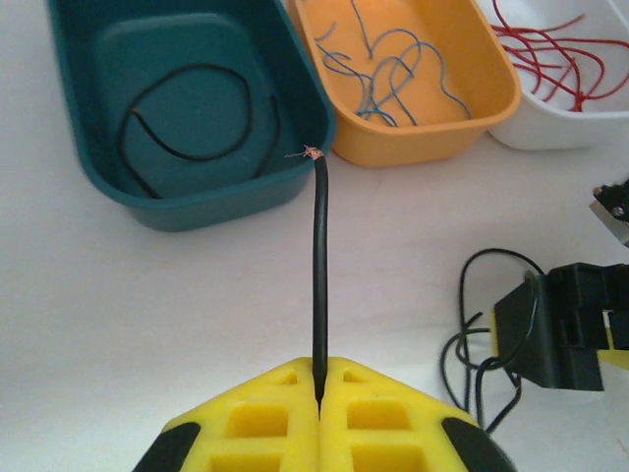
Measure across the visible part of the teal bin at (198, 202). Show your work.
Real span ≈ 16.3 cm
Edge pixels: (70, 123), (320, 81)
Span in the image = √((320 - 70)² + (123 - 81)²) = 254 px
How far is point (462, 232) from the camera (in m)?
0.321
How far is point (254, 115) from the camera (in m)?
0.333
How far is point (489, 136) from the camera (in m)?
0.372
